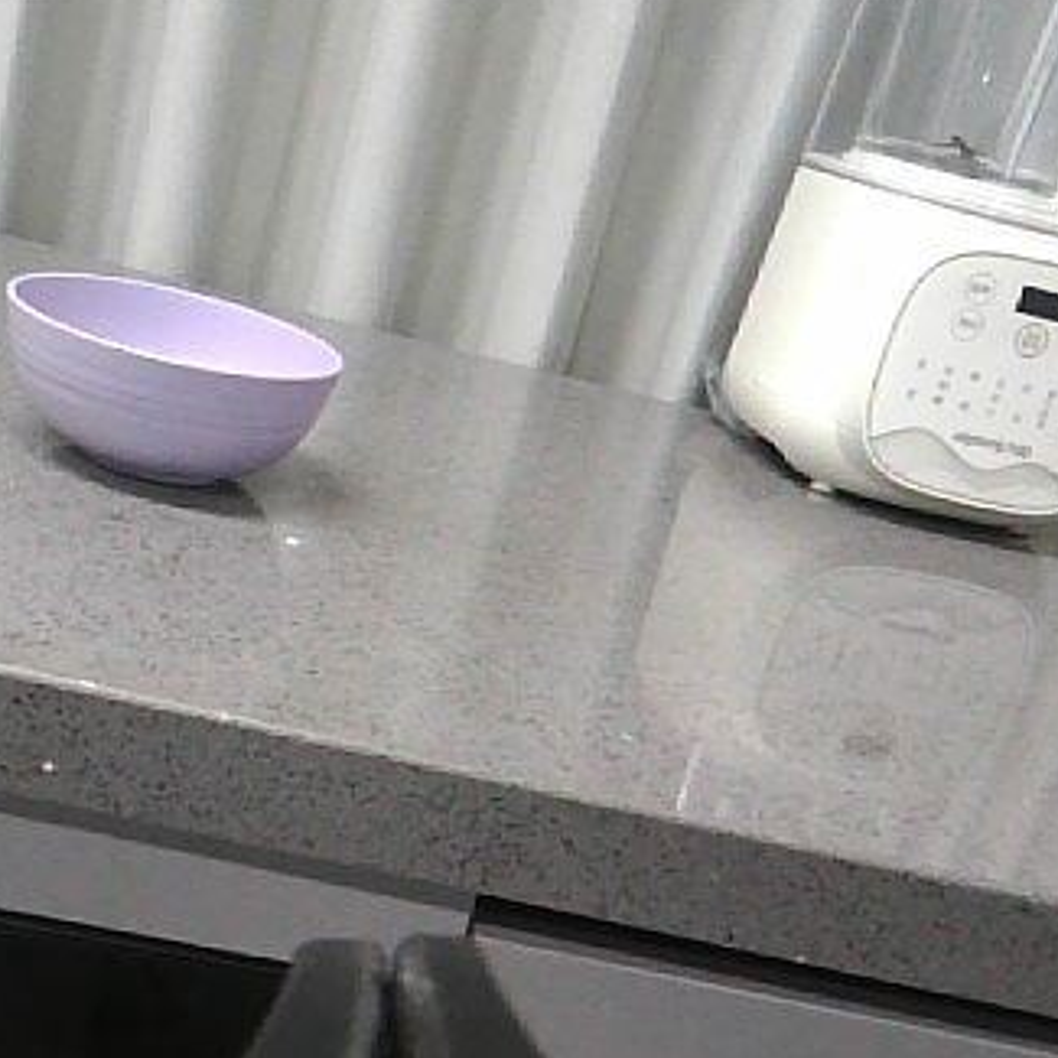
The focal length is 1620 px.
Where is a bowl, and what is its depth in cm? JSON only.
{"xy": [170, 382], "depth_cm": 59.9}
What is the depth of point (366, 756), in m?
0.476
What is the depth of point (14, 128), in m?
1.033
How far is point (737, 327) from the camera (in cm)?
109.6
